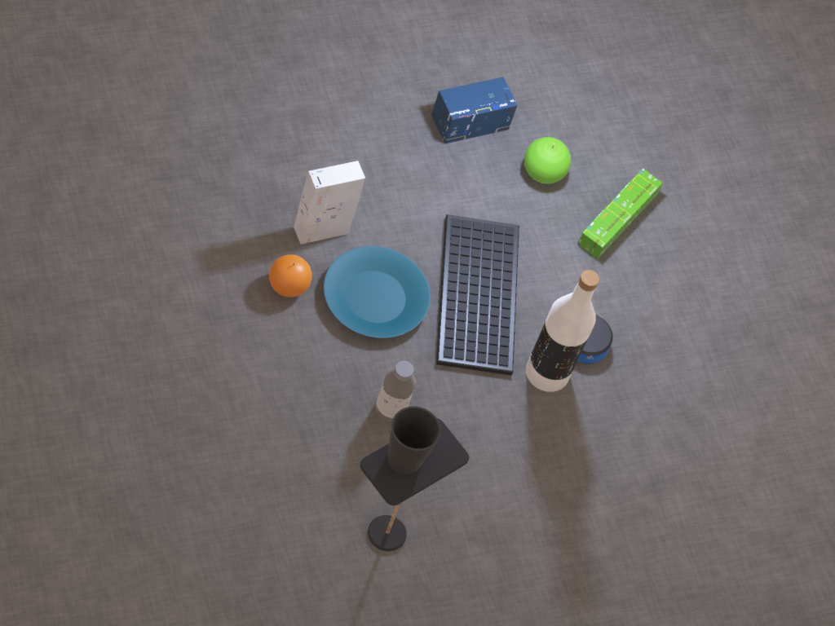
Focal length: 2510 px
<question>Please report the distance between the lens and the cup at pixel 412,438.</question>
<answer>3.82 metres</answer>
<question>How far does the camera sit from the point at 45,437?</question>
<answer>4.01 metres</answer>
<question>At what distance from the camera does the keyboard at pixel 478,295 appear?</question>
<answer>4.29 metres</answer>
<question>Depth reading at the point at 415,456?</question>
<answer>3.74 metres</answer>
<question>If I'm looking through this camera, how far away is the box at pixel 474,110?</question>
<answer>4.42 metres</answer>
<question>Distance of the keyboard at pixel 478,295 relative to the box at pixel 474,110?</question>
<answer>0.35 metres</answer>
